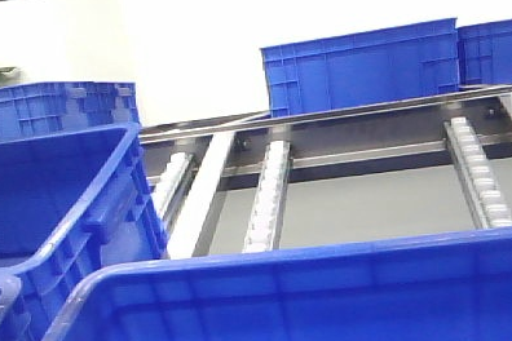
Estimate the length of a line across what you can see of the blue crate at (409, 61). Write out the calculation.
Real span ≈ 42.0 cm
Edges: (267, 83), (455, 54)
Span in the image = √((455 − 267)² + (83 − 54)²) = 190 px
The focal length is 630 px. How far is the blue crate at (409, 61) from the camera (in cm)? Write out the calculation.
Depth = focal length × real span / span in the image = 630 × 42.0 / 190 = 139.3 cm
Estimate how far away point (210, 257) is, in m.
0.471
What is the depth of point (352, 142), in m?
1.110
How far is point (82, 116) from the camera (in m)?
1.697
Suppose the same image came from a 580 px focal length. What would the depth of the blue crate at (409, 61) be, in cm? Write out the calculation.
Depth = focal length × real span / span in the image = 580 × 42.0 / 190 = 128.2 cm
